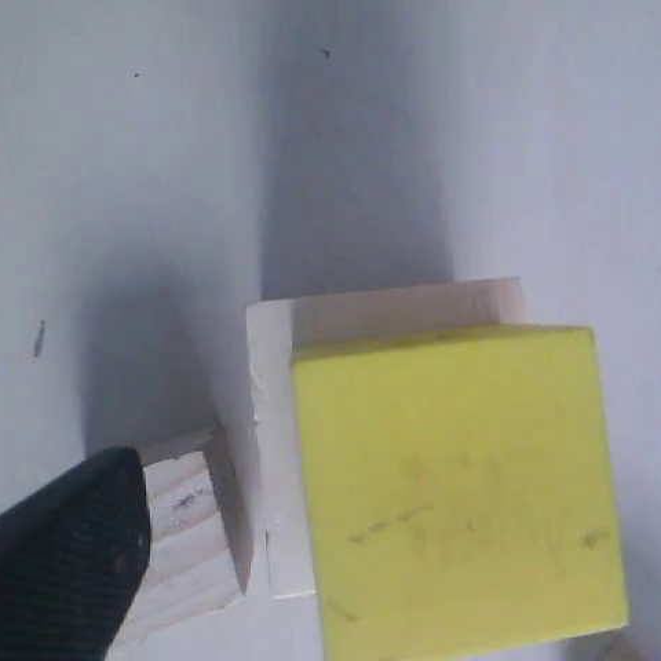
### Is the closest approach of the TCP's axis to the yellow cube within 3.3 cm? Return a boolean.
True

### Camera-to-yellow cube range? Roughly is fine. Use a full sentence.
The distance between the camera and the yellow cube comes out to 13 cm.

